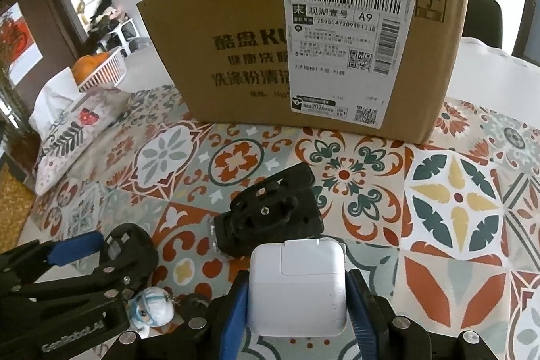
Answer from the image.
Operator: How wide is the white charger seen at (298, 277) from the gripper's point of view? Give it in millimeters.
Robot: 41 millimeters
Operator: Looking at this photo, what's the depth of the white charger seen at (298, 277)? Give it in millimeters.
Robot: 100 millimeters
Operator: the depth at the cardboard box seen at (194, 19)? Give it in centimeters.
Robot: 12.1 centimeters
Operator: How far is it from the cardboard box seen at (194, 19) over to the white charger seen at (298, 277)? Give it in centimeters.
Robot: 18.2 centimeters
